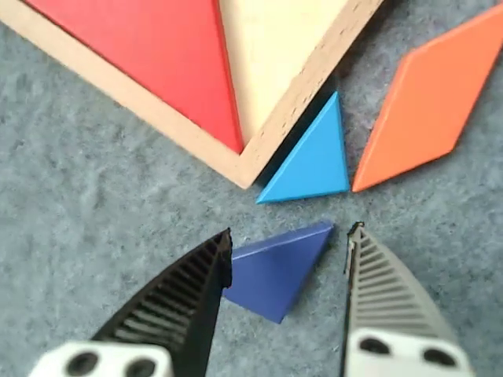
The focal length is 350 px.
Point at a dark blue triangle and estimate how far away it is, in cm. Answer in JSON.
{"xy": [277, 271], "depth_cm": 13.6}
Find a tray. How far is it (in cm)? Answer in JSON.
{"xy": [158, 115], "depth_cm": 12.8}
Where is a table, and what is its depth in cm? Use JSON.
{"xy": [87, 236], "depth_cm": 15.6}
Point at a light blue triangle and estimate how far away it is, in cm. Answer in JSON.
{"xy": [314, 161], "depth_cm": 12.5}
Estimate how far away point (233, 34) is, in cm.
12.4
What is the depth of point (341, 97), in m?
0.126
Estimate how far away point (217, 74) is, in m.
0.121
